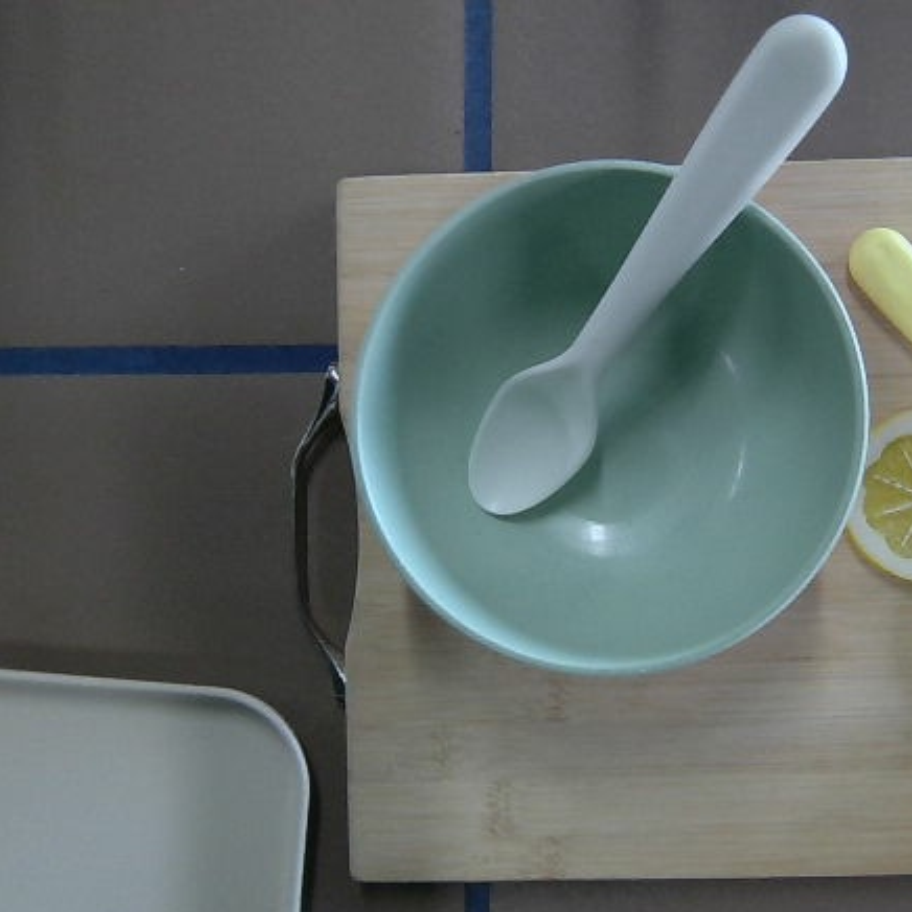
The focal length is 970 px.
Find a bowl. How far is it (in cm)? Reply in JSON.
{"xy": [701, 517], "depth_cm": 29.2}
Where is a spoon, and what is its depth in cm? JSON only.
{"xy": [534, 440], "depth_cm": 29.1}
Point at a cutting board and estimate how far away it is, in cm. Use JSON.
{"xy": [800, 754], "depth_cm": 32.1}
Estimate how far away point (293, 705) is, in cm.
34.2
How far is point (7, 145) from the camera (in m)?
0.346
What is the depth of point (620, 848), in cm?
32.2
